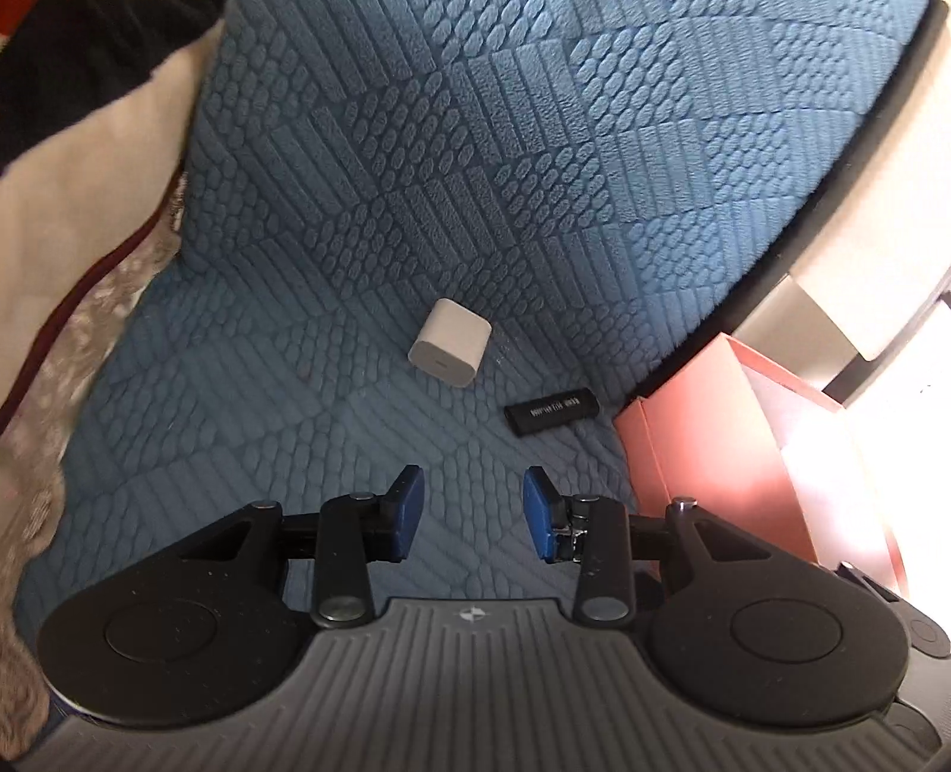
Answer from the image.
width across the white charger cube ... 4 cm
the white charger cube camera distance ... 28 cm
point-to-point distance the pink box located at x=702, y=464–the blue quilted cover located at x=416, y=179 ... 25 cm
